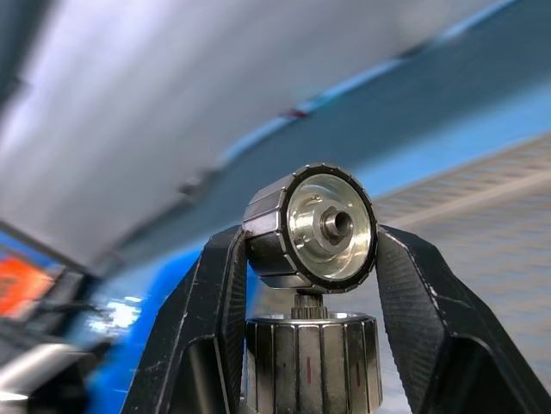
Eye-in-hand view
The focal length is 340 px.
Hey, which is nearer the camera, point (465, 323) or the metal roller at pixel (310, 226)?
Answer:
Point (465, 323) is closer.
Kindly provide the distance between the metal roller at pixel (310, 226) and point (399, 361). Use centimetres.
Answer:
approx 4.1 cm
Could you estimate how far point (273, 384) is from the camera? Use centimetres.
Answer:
Approximately 8.5 cm.
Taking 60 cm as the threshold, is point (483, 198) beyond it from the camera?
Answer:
No.
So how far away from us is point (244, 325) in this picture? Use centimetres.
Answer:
That's 9.0 cm.
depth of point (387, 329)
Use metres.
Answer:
Around 0.093 m.
